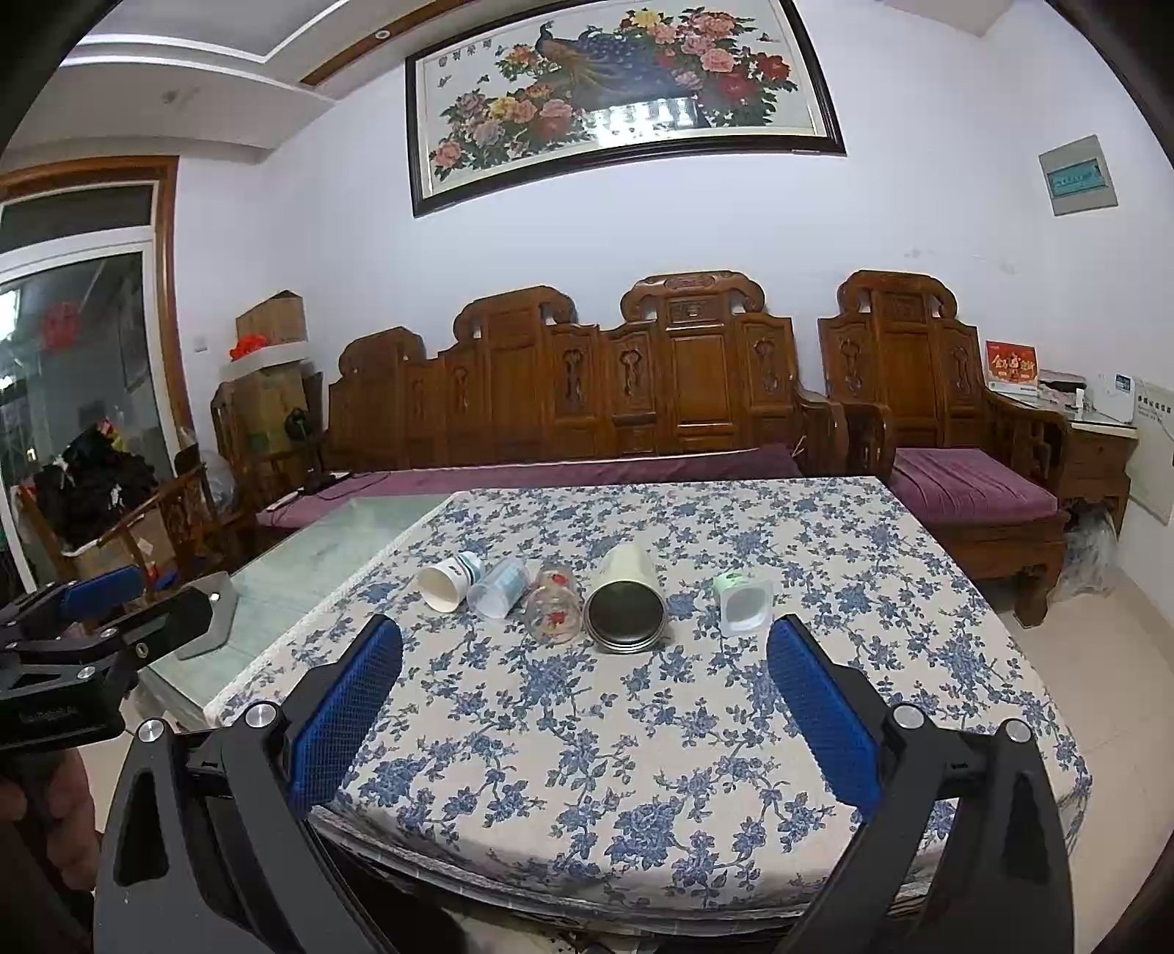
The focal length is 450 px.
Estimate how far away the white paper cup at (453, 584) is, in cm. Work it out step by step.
Physical size ≈ 6.5 cm
Opposite edges: (444, 559), (460, 604)
Apparent size = sqrt((460 - 444)^2 + (604 - 559)^2) = 48 px
Distance = focal length * physical size / apparent size = 450 * 6.5 / 48 = 60.9 cm
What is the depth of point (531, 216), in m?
1.548
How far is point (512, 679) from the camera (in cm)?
45.4
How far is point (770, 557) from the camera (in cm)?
62.5
